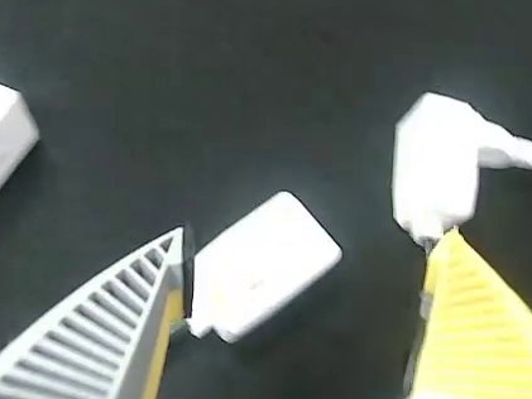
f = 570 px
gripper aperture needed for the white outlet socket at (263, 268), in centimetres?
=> That'd be about 3.2 cm.
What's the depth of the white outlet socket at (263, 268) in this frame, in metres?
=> That's 0.196 m.
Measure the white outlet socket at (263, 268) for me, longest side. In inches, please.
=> It measures roughly 2.2 in.
